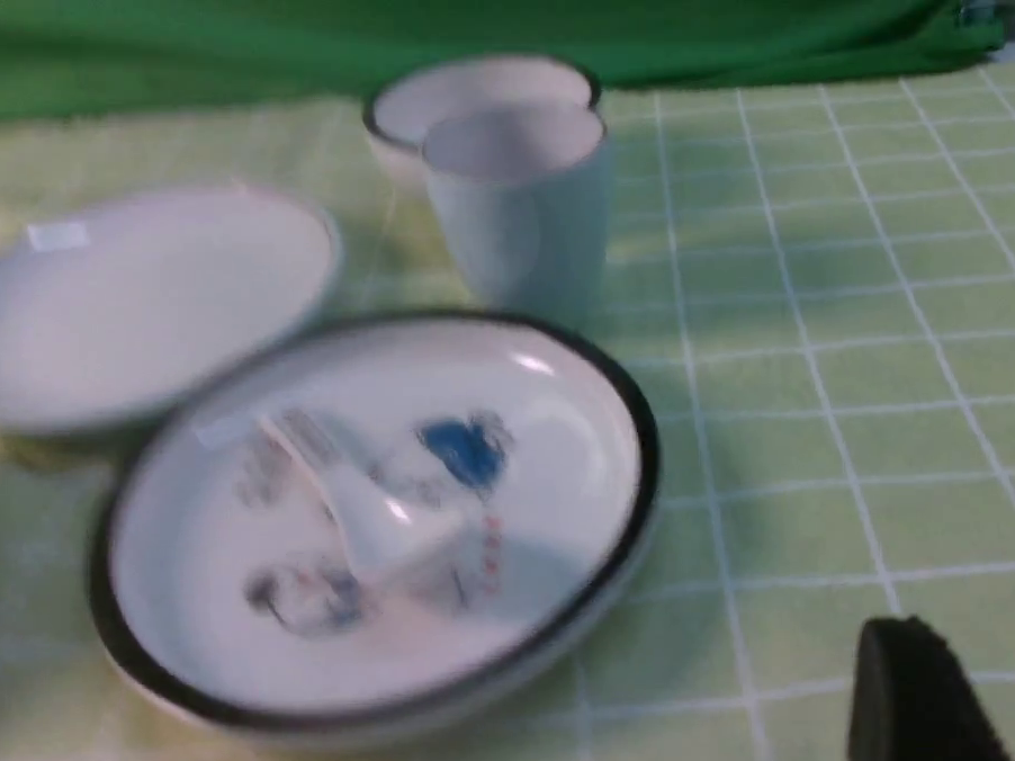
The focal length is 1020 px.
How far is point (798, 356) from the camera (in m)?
0.407
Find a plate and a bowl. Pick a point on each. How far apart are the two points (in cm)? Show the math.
Plate: at (492, 420), depth: about 38.8 cm
Bowl: at (461, 86), depth: about 50.3 cm
Offset in the image plane: about 16.8 cm
Depth offset = 50.3 - 38.8 = 11.5 cm
Straight-line distance = sqrt(offset in the image plane^2 + depth offset^2) = sqrt(16.8^2 + 11.5^2) = 20.4 cm
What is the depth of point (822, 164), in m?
0.537
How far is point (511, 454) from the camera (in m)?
0.371
